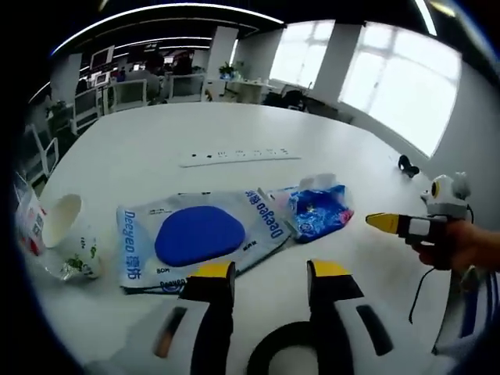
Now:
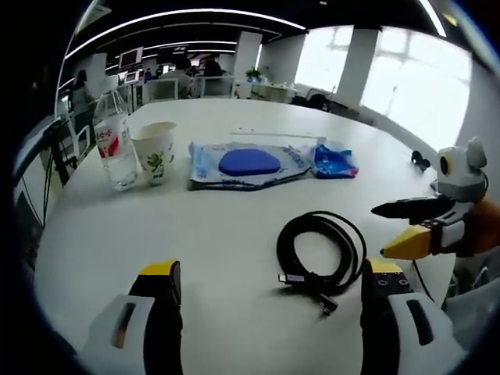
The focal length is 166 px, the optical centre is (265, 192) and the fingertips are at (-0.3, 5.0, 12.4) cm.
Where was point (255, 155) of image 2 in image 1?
[207, 220]
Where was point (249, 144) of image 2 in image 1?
[200, 196]
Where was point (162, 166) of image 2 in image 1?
[85, 265]
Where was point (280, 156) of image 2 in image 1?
[245, 216]
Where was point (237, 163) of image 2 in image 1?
[182, 242]
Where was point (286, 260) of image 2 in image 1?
out of view
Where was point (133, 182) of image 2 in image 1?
[69, 275]
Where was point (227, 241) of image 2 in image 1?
out of view
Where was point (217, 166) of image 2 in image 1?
[154, 251]
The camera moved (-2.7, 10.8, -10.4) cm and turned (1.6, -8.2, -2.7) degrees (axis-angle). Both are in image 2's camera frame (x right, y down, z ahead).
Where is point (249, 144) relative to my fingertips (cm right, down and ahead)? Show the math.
Same point in image 1: (200, 196)
Lens distortion: small
With the camera's turn undone = (200, 196) rotated by (-1.6, 8.2, 2.7) degrees = (226, 198)
Disparity in y = 198 − 144 = 54 px
Pixels from centre = 198 − 192 = 6 px
Depth = (focal length × move down − pixels from centre × move ahead) ÷ disparity = (166 × 10.8 − 6 × (-10.4)) ÷ 54 = (1792.8 − (-62.4)) ÷ 54 = 1855.2 ÷ 54 = 34.4 cm
Right of the camera ≈ -3.4 cm
Down from the camera ≈ -10.3 cm
Offset = (right, down, depth) − fingertips = (-3.4, -10.3, 34.4) − (-0.3, 5.0, 12.4) = (-3.1, -15.3, 22.0) cm
Is that point where the fingertips would close? no
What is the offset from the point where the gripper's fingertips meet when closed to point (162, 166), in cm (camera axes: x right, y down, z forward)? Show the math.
Same point in image 1: (85, 265)
Lens distortion: too large to triangulate
Depth by eye ≈ 20.3 cm
Right of the camera ≈ -15.0 cm
Down from the camera ≈ -3.9 cm
Offset = (right, down, depth) − fingertips = (-15.0, -3.9, 20.3) − (-0.3, 5.0, 12.4) = (-14.7, -8.9, 7.9) cm
Is that point where the fingertips would close? no
